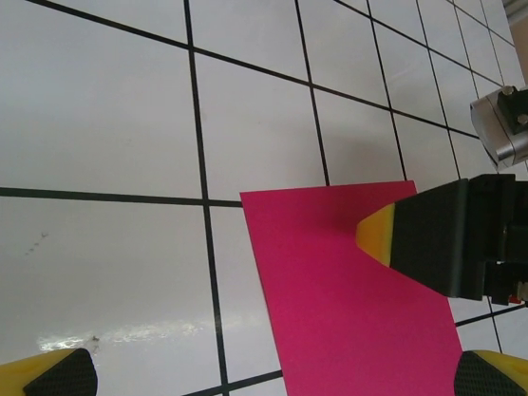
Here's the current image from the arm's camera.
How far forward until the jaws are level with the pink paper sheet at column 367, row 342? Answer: 130mm
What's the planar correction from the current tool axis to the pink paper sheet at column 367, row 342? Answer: 66mm to the right, 113mm down
